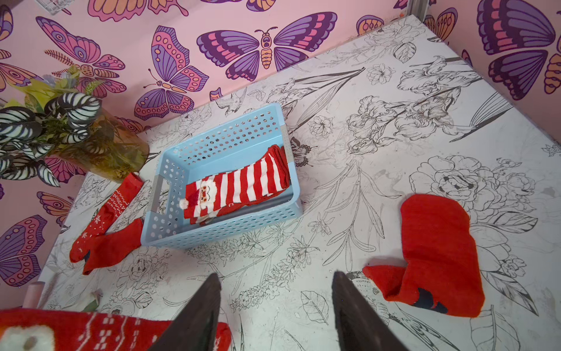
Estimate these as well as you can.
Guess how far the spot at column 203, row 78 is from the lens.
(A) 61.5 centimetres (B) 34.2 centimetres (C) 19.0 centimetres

A

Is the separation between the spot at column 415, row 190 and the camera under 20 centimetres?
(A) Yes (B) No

B

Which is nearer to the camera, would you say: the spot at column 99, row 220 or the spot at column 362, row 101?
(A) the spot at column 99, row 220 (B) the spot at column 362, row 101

B

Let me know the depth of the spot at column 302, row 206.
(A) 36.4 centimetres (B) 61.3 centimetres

A

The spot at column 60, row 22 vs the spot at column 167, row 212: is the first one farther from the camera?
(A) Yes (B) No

A

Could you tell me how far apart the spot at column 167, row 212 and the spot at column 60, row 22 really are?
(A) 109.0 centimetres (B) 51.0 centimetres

B

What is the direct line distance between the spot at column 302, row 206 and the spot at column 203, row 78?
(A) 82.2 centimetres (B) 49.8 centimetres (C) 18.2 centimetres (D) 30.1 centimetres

B

